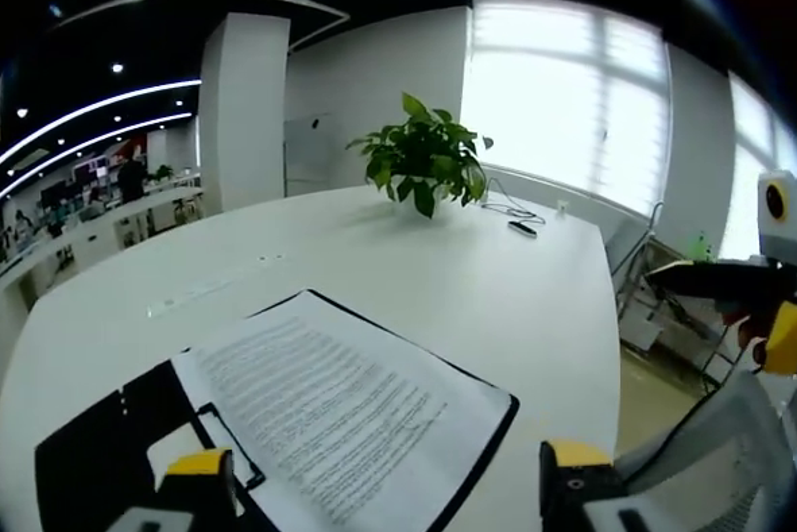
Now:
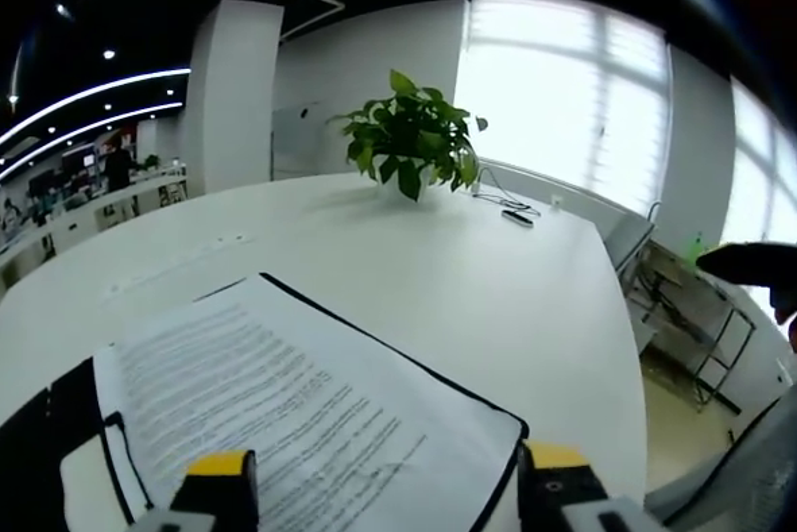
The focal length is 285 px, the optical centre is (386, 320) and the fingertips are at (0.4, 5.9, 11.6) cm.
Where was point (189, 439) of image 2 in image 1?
[282, 415]
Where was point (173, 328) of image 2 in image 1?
[247, 337]
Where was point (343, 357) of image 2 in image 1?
[387, 354]
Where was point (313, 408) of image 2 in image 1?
[371, 388]
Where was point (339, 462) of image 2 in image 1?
[392, 421]
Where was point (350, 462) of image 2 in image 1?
[399, 421]
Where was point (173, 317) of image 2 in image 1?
[242, 328]
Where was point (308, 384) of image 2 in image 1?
[365, 373]
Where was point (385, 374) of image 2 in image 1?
[417, 365]
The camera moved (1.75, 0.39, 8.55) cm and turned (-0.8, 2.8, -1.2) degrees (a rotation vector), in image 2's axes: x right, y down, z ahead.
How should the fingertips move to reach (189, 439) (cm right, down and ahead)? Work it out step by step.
Match in image 1: (282, 415)
Lens distortion: too large to triangulate
Depth by eye ~ 12.7 cm
Right of the camera ~ -11.6 cm
Down from the camera ~ 7.0 cm
Offset = (right, down, depth) - fingertips = (-11.6, 7.0, 12.7) - (0.4, 5.9, 11.6) = (-12.0, 1.1, 1.1) cm
Would the fingertips close on that exact spot? no
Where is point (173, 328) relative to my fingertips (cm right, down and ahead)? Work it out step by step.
Match in image 1: (247, 337)
Lens distortion: too large to triangulate
Depth by eye ~ 20.2 cm
Right of the camera ~ -19.0 cm
Down from the camera ~ 0.8 cm
Offset = (right, down, depth) - fingertips = (-19.0, 0.8, 20.2) - (0.4, 5.9, 11.6) = (-19.4, -5.1, 8.6) cm
Would the fingertips close on that exact spot? no
